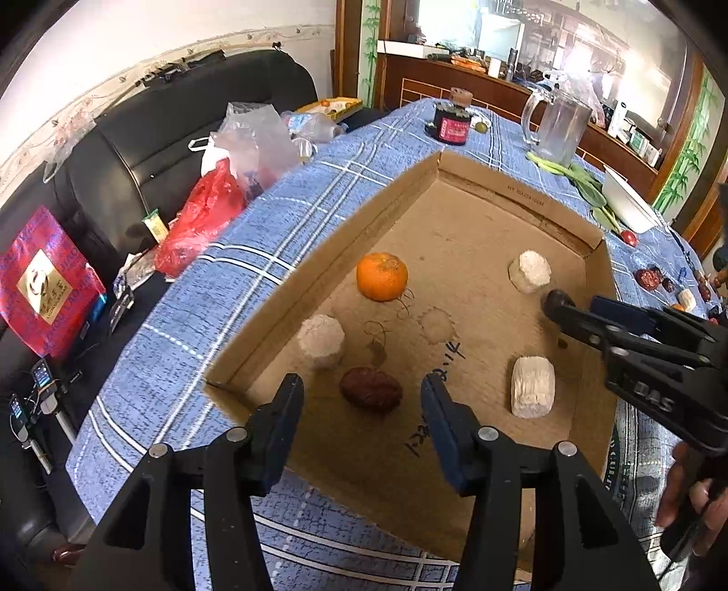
> How wide do my fingers need to spread to hold the orange located at (x=382, y=276) (m)?
0.032 metres.
> Tell me how far into the scene the pale round cake located at (x=320, y=341) sits, measured from the camera. Answer in m.
0.149 metres.
> Which has the larger depth value, the shallow cardboard tray located at (x=459, y=199) or the wrinkled brown date located at (x=370, y=390)?
The shallow cardboard tray.
> Q: distance between the shallow cardboard tray located at (x=459, y=199) and the blue-checked bench located at (x=255, y=255) (m)?
0.206 metres.
> I'd like the real length of the wrinkled brown date located at (x=370, y=390), please. Answer in m.
0.033 metres.
